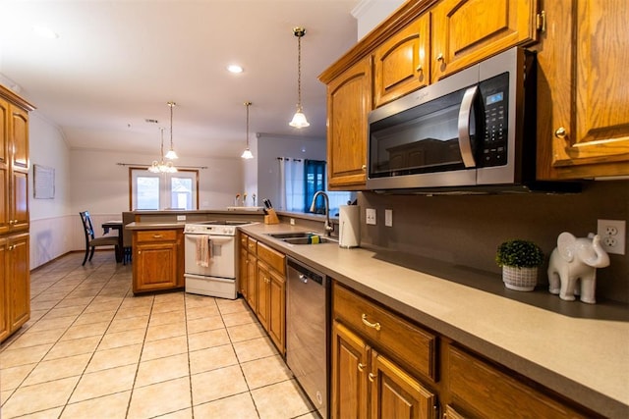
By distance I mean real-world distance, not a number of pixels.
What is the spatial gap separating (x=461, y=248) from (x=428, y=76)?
0.81 m

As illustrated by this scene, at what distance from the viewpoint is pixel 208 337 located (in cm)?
263

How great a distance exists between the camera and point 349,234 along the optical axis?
202cm

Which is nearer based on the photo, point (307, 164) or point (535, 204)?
point (535, 204)

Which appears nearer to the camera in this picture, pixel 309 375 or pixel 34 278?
pixel 309 375

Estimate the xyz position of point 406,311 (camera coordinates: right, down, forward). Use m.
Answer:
(0.30, 0.33, 0.96)

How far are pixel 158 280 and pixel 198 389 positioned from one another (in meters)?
2.19

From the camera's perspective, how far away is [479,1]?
1056 mm

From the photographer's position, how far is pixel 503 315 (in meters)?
0.86

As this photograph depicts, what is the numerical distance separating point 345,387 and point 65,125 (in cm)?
710

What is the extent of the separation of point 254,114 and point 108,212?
15.4 ft

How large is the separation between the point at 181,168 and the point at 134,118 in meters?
2.40

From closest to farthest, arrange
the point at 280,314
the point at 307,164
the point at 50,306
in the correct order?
the point at 280,314, the point at 50,306, the point at 307,164

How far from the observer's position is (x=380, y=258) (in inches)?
64.8

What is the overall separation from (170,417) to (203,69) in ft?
10.2

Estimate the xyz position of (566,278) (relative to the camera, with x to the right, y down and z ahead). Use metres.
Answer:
(0.82, 0.22, 0.96)

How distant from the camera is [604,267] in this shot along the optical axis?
0.92 meters

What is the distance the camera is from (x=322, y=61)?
3061mm

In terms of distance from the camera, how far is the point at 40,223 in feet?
16.8

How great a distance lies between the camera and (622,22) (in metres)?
0.72

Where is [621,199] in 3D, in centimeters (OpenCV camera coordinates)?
(95, -3, 92)

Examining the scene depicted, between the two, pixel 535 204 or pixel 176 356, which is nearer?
pixel 535 204

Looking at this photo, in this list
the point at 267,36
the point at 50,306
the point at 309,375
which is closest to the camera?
the point at 309,375
